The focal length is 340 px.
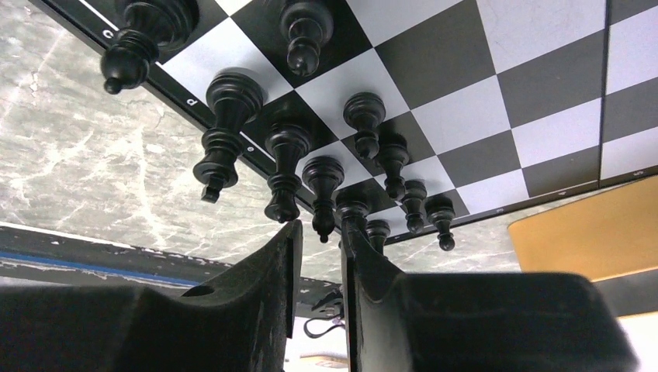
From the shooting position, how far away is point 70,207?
21.9 centimetres

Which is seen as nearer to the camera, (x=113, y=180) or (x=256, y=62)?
(x=256, y=62)

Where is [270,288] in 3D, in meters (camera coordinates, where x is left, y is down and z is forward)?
(0.016, 0.026, 0.083)

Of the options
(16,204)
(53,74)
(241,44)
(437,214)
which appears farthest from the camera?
(16,204)

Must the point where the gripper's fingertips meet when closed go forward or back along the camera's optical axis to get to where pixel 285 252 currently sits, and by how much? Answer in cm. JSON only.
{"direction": "back", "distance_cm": 4.1}

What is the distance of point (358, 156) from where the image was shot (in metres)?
0.151

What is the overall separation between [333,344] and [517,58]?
61.6 cm

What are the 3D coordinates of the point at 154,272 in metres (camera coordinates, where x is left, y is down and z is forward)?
(0.168, 0.082, 0.310)

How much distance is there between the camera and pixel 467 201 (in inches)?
7.21

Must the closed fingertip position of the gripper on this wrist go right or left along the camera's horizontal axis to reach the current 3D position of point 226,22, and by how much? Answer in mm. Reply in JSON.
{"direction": "left", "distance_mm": 27}

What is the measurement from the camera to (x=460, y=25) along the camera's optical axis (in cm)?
10.1

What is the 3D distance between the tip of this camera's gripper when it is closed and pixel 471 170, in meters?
0.076

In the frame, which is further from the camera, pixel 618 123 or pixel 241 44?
pixel 618 123

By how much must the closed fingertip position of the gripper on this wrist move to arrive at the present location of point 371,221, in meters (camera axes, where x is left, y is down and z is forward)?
(-0.027, 0.003, 0.051)

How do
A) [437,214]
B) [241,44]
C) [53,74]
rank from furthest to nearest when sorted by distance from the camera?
[437,214], [53,74], [241,44]

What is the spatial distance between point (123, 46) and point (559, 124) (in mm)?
153

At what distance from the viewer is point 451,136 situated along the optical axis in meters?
0.141

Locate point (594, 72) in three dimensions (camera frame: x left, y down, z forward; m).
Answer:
(-0.090, -0.039, 0.115)

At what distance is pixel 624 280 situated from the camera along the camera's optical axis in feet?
0.889

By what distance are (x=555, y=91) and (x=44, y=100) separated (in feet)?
0.684

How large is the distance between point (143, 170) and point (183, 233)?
0.253 feet

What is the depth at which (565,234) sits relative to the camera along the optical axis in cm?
21.0

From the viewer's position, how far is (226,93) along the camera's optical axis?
0.112 m

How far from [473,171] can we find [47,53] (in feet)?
0.606

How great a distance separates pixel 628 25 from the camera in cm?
10.2

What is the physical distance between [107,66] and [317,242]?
0.670 ft

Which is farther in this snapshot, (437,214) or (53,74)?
(437,214)
